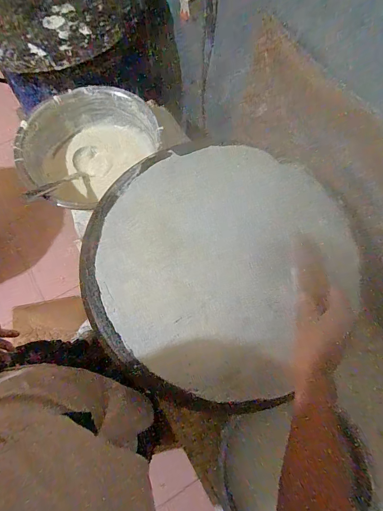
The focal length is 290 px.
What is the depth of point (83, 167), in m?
0.832
